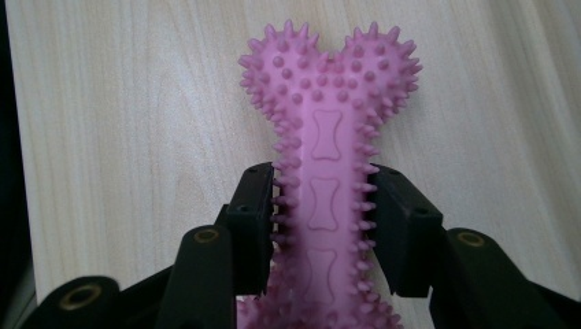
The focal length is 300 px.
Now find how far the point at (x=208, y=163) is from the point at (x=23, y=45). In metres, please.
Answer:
0.102m.
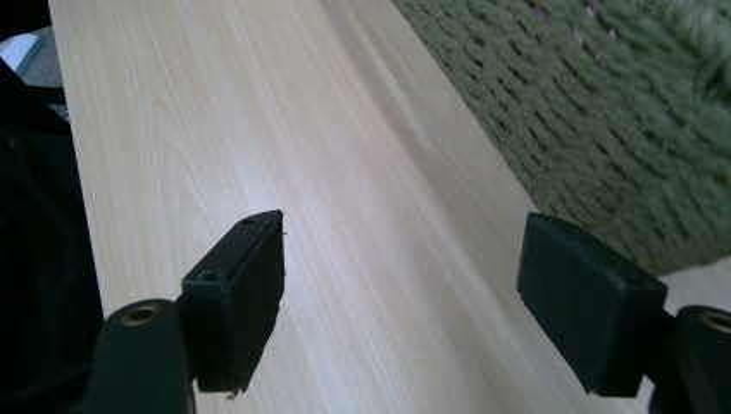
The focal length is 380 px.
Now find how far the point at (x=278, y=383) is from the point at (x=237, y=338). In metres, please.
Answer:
0.135m.
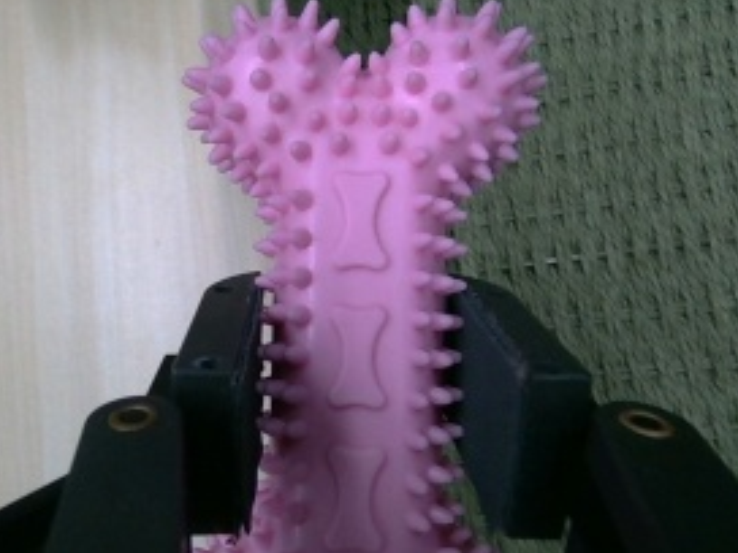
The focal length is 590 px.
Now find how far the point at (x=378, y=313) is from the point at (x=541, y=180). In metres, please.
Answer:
0.215m.
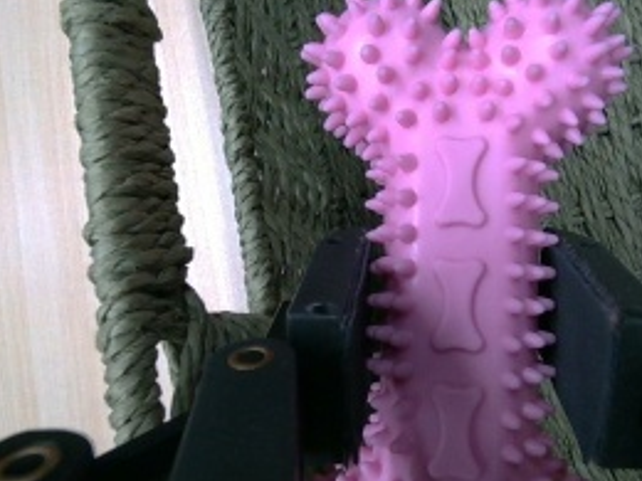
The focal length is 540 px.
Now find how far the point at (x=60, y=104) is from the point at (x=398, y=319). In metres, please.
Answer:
0.227m.
